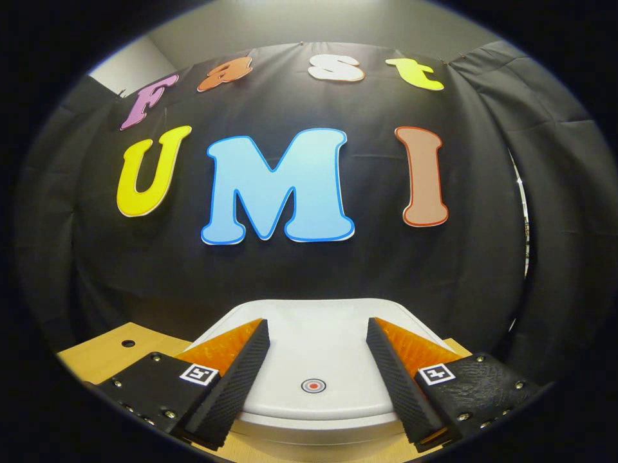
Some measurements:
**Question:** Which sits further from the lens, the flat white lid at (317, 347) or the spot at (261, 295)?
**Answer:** the spot at (261, 295)

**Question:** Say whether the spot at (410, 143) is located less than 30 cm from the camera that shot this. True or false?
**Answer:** false

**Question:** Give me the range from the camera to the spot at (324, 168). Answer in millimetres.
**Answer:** approx. 408 mm

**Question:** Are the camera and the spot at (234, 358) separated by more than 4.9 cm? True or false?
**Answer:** true

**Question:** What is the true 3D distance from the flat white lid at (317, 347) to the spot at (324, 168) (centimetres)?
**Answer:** approx. 36.9 cm

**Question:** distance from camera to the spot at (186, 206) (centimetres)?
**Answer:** approx. 42.6 cm

